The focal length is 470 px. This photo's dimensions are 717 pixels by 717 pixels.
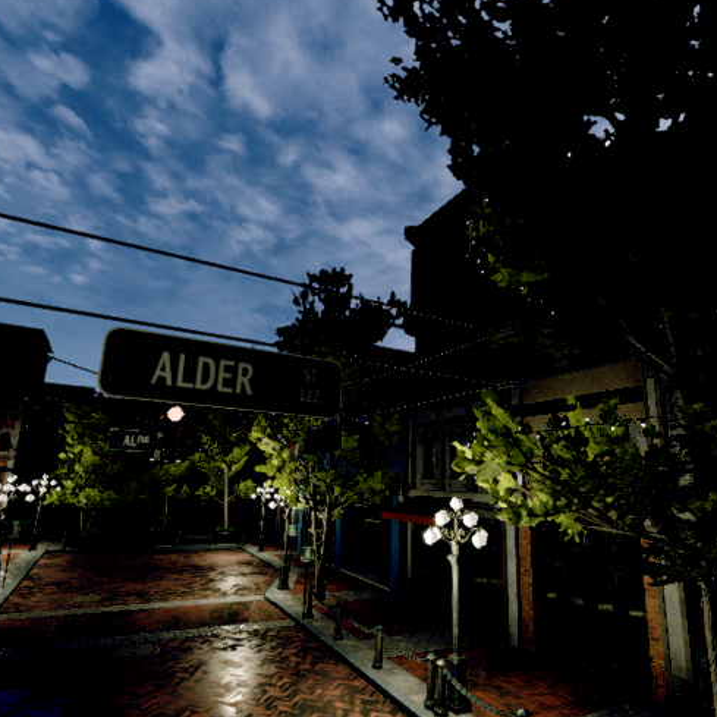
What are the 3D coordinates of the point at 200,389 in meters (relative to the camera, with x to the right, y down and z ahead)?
(-1.13, 0.22, 3.34)

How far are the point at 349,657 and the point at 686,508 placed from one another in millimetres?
8734

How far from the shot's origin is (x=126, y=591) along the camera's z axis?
16.2m

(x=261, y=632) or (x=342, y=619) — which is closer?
(x=261, y=632)

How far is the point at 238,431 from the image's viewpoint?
91.6ft

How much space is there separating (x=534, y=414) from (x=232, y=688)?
976cm

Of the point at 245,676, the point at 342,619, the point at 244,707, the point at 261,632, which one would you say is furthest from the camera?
the point at 342,619

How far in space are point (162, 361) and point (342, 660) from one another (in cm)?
1009

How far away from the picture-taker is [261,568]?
70.0 feet

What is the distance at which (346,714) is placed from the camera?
26.7ft

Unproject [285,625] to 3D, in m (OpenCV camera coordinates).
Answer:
(-2.08, 7.59, 13.03)

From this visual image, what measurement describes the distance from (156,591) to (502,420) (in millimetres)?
15516

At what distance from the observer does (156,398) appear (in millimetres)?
3195

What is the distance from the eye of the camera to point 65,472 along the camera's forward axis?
23.7 m

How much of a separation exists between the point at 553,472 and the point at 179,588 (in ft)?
51.5

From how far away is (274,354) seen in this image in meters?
3.66

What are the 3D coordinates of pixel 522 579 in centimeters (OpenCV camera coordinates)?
(429, 579, 1200)

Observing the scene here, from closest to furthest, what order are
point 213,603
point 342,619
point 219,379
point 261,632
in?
1. point 219,379
2. point 261,632
3. point 342,619
4. point 213,603

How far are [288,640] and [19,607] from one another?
856 centimetres

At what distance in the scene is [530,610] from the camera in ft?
38.2

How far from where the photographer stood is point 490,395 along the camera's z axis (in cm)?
634

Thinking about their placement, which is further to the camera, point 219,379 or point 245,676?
point 245,676

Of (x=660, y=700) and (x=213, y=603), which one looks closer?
(x=660, y=700)
